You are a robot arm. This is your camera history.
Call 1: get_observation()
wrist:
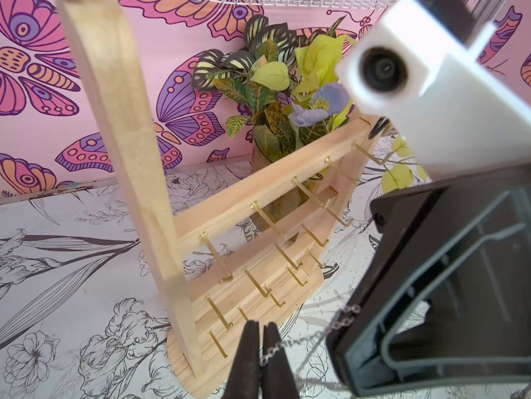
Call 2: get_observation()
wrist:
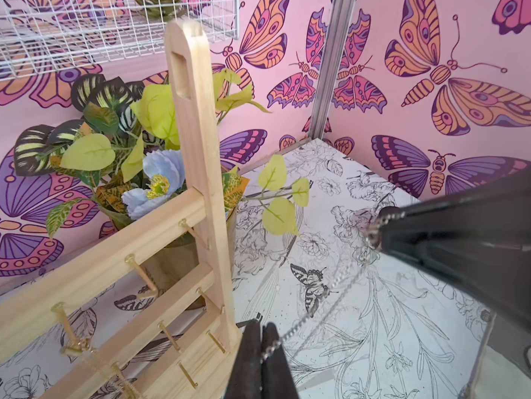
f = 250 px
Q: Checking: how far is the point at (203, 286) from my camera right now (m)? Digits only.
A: 0.238
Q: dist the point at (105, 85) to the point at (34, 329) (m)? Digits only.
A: 0.284
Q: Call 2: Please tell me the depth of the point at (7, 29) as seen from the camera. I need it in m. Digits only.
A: 0.277
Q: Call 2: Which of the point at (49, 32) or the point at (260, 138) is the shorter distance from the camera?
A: point at (49, 32)
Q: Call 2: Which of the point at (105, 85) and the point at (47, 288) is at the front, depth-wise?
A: point at (47, 288)
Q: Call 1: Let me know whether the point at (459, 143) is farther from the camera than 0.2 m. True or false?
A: False.
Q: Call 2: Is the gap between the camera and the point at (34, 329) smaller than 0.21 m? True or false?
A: True.
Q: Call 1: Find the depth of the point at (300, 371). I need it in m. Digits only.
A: 0.070
